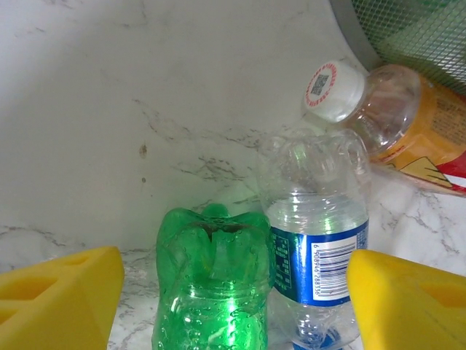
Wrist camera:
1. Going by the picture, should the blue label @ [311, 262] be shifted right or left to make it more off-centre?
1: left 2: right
2: right
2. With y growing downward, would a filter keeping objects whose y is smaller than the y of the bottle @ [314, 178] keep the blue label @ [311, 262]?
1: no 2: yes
1: no
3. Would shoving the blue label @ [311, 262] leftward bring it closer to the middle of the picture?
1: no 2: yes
2: yes
